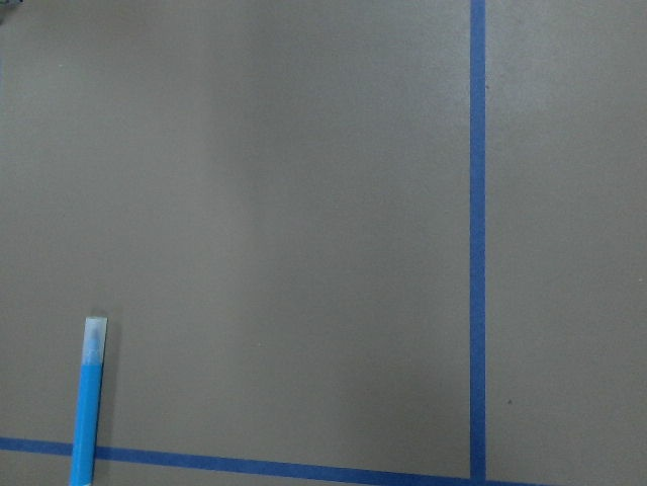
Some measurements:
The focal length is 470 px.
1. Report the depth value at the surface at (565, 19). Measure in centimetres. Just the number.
31.9
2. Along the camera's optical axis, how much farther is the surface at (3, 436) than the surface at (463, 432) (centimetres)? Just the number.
6.7
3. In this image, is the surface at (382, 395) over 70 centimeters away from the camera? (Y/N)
N
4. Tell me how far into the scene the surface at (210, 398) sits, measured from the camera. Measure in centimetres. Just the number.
35.1
